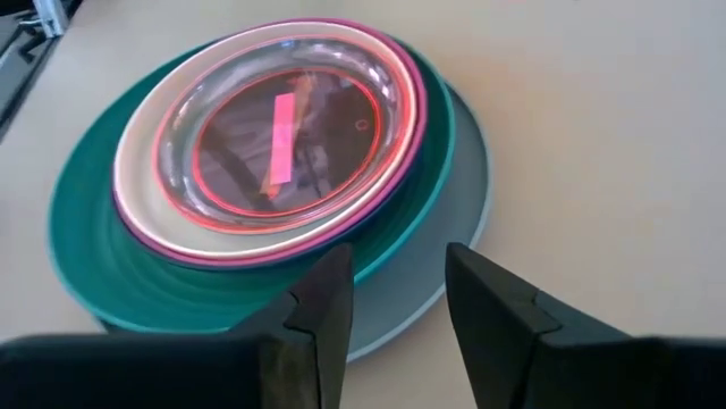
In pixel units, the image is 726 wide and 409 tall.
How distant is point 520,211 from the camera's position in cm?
21.1

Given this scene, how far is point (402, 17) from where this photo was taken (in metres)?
0.356

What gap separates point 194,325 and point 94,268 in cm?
8.0

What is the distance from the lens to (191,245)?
17.7cm

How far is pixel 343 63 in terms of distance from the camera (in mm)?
240

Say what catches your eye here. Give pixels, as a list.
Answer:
- small clear pink plate (284,130)

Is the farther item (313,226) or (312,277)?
(313,226)

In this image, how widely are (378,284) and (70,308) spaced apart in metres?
0.184

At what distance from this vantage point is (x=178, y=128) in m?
0.237

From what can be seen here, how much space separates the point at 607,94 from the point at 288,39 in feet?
0.740

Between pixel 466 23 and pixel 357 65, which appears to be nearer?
pixel 357 65

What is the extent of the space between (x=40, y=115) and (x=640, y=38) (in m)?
0.532

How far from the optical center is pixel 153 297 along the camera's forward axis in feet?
0.601

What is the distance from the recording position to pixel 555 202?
0.691 ft

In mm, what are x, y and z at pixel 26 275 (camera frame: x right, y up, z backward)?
(-218, -47, -236)

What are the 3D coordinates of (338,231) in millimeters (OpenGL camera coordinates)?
(-11, -13, -166)

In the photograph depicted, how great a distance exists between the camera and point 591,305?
0.175 m

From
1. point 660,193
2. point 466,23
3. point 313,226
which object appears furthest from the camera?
point 466,23
